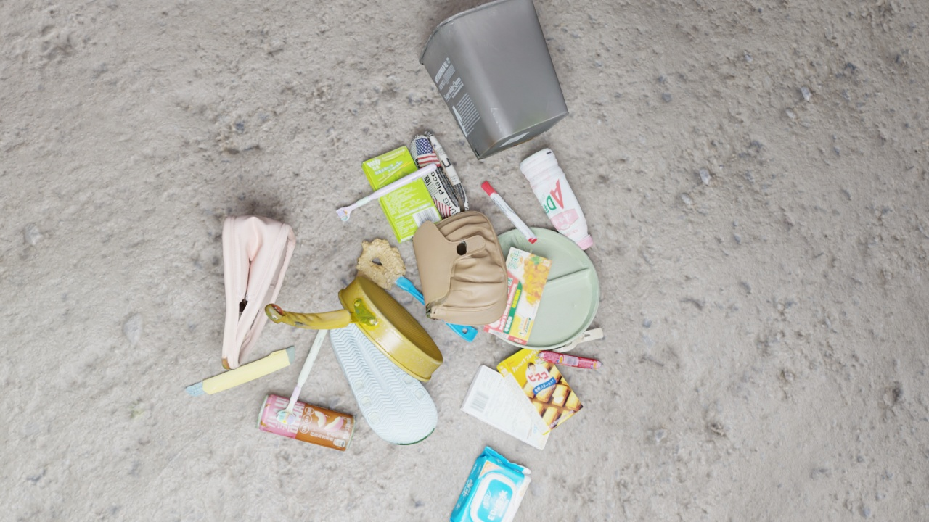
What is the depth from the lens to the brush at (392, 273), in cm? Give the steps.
Edge pixels: (362, 249), (478, 331)
True size across the line of sight ≈ 24.5 cm
Size in the image = √((478 − 362)² + (331 − 249)²) = 142 px
Focal length ≈ 670 px
Depth = focal length × true size ÷ size in the image = 670 × 24.5 ÷ 142 = 115.6 cm
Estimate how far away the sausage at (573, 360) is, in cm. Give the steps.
Edge pixels: (538, 354), (600, 366)
True size across the line of sight ≈ 11.2 cm
Size in the image = √((600 − 538)² + (366 − 354)²) = 63 px
Depth = focal length × true size ÷ size in the image = 670 × 11.2 ÷ 63 = 119.1 cm
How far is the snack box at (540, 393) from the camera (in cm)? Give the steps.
Edge pixels: (514, 353), (570, 417)
True size across the line of sight ≈ 14.5 cm
Size in the image = √((570 − 514)² + (417 − 353)²) = 85 px
Depth = focal length × true size ÷ size in the image = 670 × 14.5 ÷ 85 = 114.3 cm
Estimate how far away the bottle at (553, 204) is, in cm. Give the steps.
Edge pixels: (533, 153), (584, 249)
True size across the line of sight ≈ 20.1 cm
Size in the image = √((584 − 533)² + (249 − 153)²) = 109 px
Depth = focal length × true size ÷ size in the image = 670 × 20.1 ÷ 109 = 123.6 cm
